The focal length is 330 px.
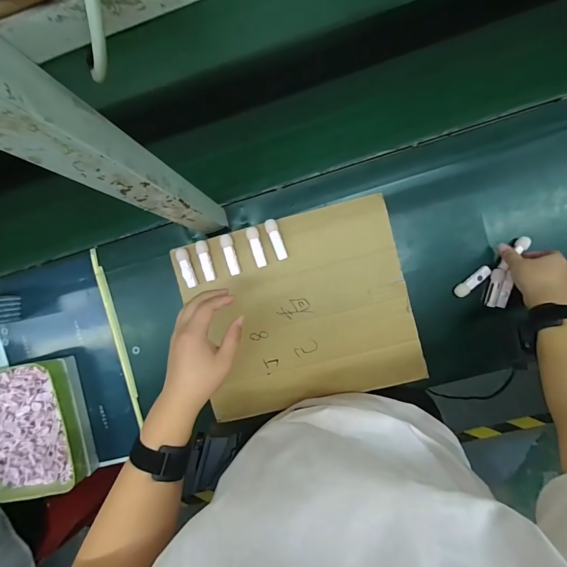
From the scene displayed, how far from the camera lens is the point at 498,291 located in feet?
1.818

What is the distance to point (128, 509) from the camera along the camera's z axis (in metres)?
0.331

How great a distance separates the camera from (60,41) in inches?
6.99

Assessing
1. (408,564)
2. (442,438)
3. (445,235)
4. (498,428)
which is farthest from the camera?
(498,428)

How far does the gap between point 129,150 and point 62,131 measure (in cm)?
8.1

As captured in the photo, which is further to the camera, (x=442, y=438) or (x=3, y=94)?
(x=442, y=438)

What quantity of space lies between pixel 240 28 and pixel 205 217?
465 millimetres

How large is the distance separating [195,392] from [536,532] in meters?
0.293

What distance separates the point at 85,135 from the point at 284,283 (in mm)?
347

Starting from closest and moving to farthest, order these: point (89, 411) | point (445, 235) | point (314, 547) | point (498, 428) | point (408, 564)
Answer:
point (408, 564)
point (314, 547)
point (445, 235)
point (89, 411)
point (498, 428)

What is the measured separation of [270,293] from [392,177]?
0.298 meters

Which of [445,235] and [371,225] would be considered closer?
[371,225]

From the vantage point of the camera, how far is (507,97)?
1.837 ft

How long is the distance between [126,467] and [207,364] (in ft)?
0.455

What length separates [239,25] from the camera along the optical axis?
0.666 metres

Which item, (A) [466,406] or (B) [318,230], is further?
(A) [466,406]

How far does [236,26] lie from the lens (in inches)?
26.21

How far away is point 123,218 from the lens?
0.613 m

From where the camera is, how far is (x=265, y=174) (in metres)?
0.601

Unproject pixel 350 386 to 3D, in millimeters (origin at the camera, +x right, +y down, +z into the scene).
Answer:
(108, 166, 537)

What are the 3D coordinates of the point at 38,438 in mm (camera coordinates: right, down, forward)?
(-438, 276, 580)

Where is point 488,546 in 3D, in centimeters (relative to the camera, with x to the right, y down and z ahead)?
(11.7, 15.0, 19.3)

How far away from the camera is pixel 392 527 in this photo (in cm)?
20.8
